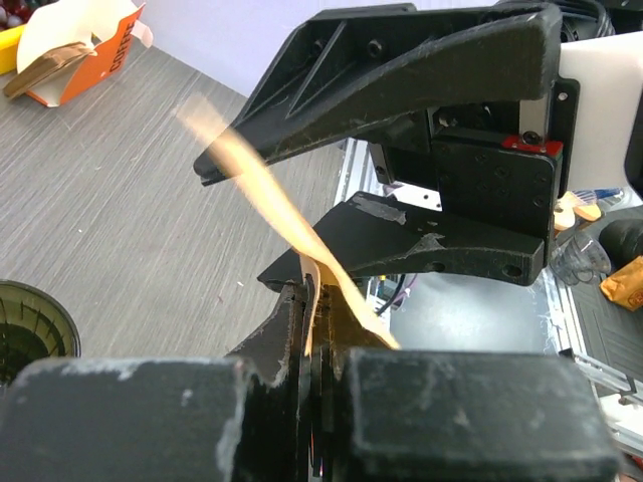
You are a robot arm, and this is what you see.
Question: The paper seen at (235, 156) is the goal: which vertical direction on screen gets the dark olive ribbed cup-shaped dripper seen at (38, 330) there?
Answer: up

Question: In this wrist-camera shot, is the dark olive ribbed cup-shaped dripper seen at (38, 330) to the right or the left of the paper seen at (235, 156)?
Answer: left

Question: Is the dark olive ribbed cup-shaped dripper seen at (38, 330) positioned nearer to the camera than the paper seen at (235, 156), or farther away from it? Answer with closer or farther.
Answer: farther

